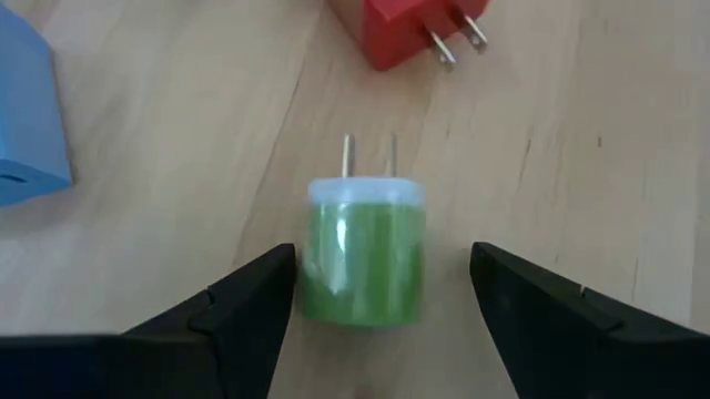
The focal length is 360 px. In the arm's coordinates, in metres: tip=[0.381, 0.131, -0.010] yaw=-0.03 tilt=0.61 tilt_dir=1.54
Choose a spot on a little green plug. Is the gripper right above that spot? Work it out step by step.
Little green plug: at (364, 249)
Going straight down, the gripper lands at: (388, 260)
Offset right in the image: about -0.008 m
Offset up in the image: about 0.001 m
Image right, in the arm's axes = (cos(yaw), sin(yaw)) = (cos(-0.03), sin(-0.03)) = (1.000, -0.030)
Image up, in the arm's axes = (-sin(yaw), cos(yaw)) = (0.030, 1.000)
Move = offset right * image right + offset up * image up = -0.008 * (1.000, -0.030) + 0.001 * (0.030, 1.000) = (-0.008, 0.001) m
Goal = tip + move = (0.381, 0.131) + (-0.008, 0.001) = (0.373, 0.132) m
Length of the move = sqrt((-0.008)^2 + 0.001^2) = 0.008 m
Lined up (within 0.02 m)? 0.008 < 0.02, so yes
